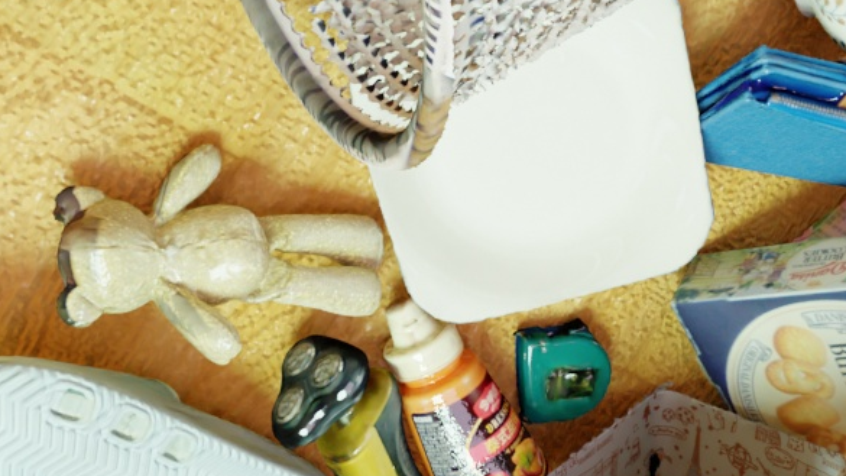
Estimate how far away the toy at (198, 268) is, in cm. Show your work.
Edge pixels: (53, 212), (382, 298)
Physical size ≈ 16.1 cm
Apparent size = √((382 - 53)² + (298 - 212)²) = 340 px
Focal length ≈ 1330 px
Distance = focal length · physical size / apparent size = 1330 · 16.1 / 340 = 63.0 cm
